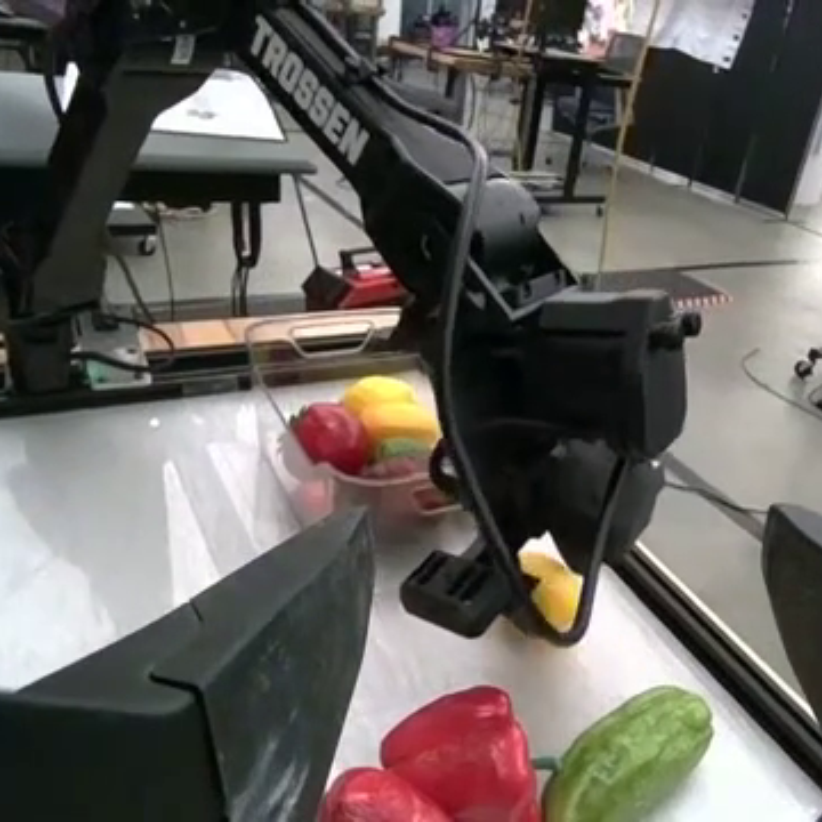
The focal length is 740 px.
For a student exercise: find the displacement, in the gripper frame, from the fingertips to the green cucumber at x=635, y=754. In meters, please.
0.061 m to the right; 0.251 m down; 0.208 m forward.

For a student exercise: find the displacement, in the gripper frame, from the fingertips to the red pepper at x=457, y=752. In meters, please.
0.033 m to the left; 0.228 m down; 0.187 m forward.

